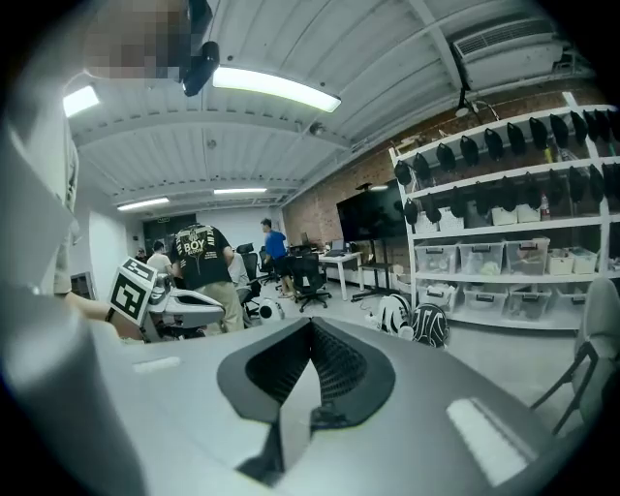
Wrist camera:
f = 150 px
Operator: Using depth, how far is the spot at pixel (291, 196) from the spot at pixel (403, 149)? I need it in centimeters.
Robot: Around 353.1 centimeters, point to point.
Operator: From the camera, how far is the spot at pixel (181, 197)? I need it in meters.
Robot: It's 2.920 meters away.
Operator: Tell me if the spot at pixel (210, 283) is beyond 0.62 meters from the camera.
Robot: yes
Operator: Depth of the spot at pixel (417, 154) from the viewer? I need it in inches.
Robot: Roughly 42.1 inches from the viewpoint.
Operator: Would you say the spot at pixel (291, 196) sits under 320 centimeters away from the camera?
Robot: no
